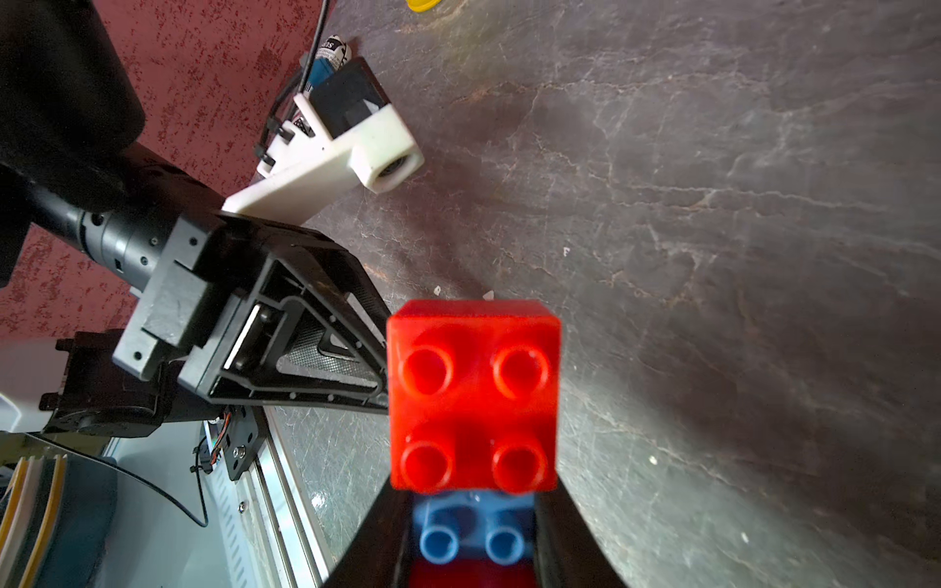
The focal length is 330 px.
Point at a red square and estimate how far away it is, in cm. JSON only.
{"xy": [472, 352], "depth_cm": 5.9}
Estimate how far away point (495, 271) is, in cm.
23.5
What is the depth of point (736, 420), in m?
0.15
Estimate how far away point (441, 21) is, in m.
0.34
